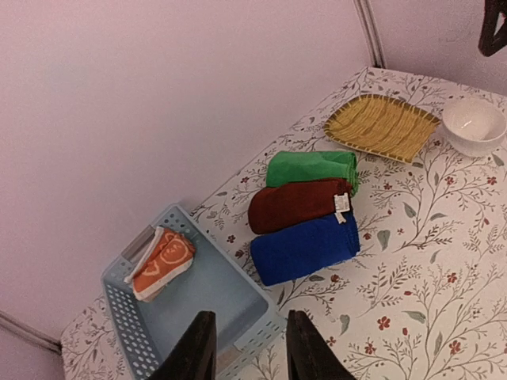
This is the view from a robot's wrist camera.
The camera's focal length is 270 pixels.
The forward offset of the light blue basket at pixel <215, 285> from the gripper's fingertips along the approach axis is 242 mm.
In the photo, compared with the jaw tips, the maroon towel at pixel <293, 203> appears higher.
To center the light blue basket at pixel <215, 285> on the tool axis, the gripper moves 58 mm to the left and 235 mm down.
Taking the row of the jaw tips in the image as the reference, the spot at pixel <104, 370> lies below it.
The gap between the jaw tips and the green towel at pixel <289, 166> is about 367 mm.
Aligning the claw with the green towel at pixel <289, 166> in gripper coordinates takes 62 mm to the right and 75 mm down.
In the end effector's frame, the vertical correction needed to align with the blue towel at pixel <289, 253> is 140 mm down.
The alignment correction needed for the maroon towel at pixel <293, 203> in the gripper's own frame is 59 mm to the right and 98 mm down.
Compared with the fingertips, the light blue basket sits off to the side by 58 mm to the left.
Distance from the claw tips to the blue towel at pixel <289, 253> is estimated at 256 mm.
